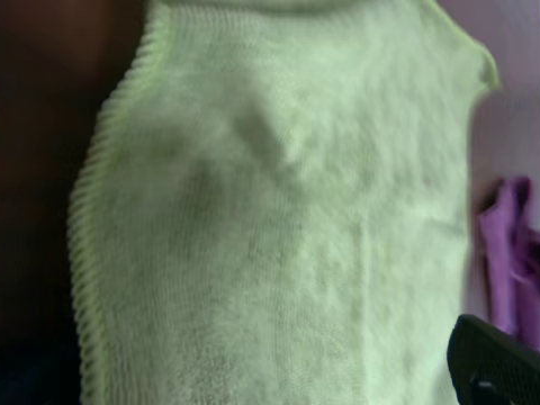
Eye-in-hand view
Robot, how far are your fingertips from the cloth at (269,208)? Report lengths in mm. Number only.
Answer: 56
